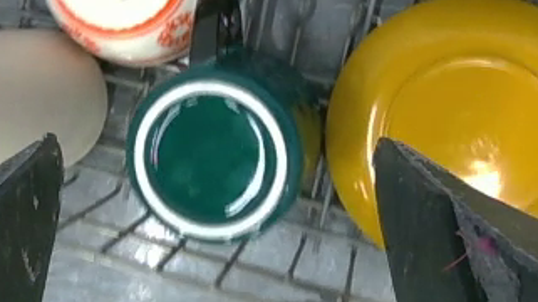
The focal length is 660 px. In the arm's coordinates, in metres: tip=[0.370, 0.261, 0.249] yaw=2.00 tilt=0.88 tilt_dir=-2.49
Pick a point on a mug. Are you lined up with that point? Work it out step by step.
Mug: pixel (217, 146)
Spot straight below the gripper: (326, 97)
Offset right in the picture: about -0.038 m
Offset up in the picture: about -0.017 m
Picture right, in the arm's axes = (cos(yaw), sin(yaw)) = (cos(2.00), sin(2.00)) = (-0.416, 0.909)
Picture up, in the arm's axes = (-sin(yaw), cos(yaw)) = (-0.909, -0.416)
Move = offset right * picture right + offset up * picture up = -0.038 * (-0.416, 0.909) + (-0.017) * (-0.909, -0.416) = (0.031, -0.027) m
Target = tip + move = (0.370, 0.261) + (0.031, -0.027) = (0.401, 0.234) m
Length of the move = sqrt(0.031^2 + (-0.027)^2) = 0.041 m
Lined up (within 0.02 m)? 0.041 >= 0.02, so no
